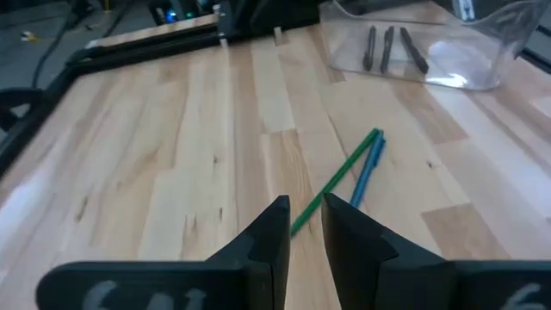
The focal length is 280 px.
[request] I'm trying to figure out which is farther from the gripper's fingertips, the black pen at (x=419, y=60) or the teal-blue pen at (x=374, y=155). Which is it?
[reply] black pen
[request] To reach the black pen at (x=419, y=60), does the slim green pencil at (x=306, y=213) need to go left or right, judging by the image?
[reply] right
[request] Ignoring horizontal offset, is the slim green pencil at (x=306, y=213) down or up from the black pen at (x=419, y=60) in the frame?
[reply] down
